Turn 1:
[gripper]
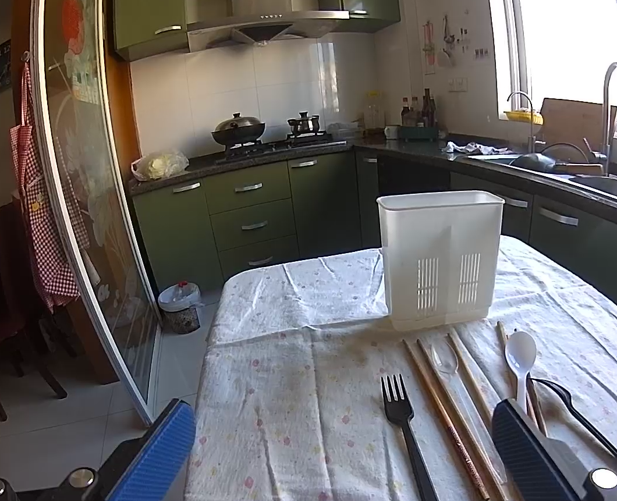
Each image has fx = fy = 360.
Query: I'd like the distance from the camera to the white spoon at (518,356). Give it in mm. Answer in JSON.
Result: {"answer_mm": 325}
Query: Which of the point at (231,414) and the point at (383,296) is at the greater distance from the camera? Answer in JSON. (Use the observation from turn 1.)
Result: {"answer": "point at (383,296)"}
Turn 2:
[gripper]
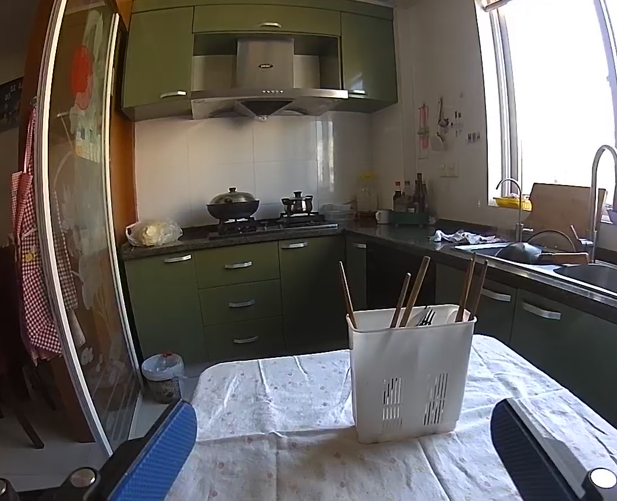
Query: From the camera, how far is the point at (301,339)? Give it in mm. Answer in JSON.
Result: {"answer_mm": 2147}
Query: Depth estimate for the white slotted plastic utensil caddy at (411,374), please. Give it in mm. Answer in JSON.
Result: {"answer_mm": 373}
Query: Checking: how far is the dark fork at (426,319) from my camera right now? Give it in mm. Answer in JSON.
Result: {"answer_mm": 386}
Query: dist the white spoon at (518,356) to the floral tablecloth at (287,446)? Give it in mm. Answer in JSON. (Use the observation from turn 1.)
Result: {"answer_mm": 259}
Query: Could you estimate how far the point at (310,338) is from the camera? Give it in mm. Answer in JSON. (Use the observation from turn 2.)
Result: {"answer_mm": 2163}
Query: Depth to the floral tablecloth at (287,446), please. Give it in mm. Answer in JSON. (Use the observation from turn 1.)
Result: {"answer_mm": 286}
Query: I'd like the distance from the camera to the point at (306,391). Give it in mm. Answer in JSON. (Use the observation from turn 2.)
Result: {"answer_mm": 530}
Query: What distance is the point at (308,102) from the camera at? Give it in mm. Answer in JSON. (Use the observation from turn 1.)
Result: {"answer_mm": 2412}
